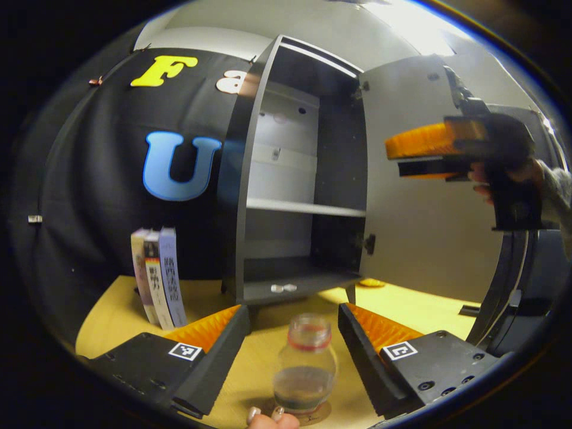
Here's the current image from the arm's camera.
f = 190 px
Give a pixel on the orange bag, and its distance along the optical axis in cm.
I don't see an orange bag.
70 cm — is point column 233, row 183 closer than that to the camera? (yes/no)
Yes
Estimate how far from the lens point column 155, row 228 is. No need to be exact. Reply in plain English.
Around 62 cm.
